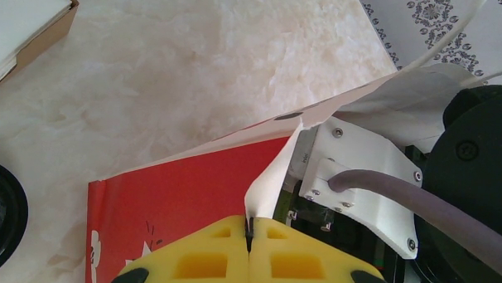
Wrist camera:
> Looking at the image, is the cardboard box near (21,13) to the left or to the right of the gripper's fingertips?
left
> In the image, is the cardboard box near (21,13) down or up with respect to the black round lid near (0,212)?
up
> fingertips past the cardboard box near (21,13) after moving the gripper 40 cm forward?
Yep.
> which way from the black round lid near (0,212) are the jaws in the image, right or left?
right
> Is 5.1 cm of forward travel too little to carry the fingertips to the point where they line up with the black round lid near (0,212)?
Yep.
